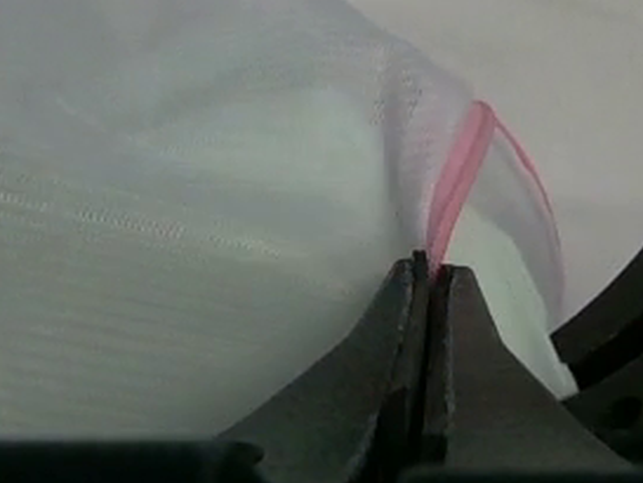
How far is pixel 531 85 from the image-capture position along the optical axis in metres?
0.429

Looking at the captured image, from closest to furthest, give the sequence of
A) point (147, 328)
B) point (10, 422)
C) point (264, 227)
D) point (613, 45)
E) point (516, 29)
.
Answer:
point (10, 422) → point (147, 328) → point (264, 227) → point (516, 29) → point (613, 45)

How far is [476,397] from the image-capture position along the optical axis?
0.090 m

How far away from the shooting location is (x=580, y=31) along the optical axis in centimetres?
46.4

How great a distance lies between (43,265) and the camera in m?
0.259

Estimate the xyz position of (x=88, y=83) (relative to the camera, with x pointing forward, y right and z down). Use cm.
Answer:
(27.9, -6.7, -4.6)

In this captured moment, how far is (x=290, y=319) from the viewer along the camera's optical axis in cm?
29.3

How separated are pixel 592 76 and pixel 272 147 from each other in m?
0.233

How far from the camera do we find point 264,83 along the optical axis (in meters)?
0.306

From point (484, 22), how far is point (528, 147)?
2.42 inches

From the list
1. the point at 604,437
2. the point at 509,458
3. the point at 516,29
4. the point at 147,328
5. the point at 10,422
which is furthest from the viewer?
the point at 516,29

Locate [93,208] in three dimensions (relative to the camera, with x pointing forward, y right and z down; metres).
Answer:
(0.268, -0.062, -0.010)

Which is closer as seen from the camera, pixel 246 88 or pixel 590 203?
pixel 246 88

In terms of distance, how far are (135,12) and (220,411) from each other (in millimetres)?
125

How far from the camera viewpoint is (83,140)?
272 millimetres

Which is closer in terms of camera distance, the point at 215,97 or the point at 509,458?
the point at 509,458

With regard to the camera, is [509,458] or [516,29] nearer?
[509,458]

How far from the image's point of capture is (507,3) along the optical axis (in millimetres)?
425

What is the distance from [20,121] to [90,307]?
0.178ft

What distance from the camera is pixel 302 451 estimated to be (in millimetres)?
79

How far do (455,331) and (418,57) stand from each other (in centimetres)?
27.1

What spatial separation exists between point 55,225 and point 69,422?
5.2cm

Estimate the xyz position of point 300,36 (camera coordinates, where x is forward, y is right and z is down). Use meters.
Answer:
(0.323, -0.007, -0.072)
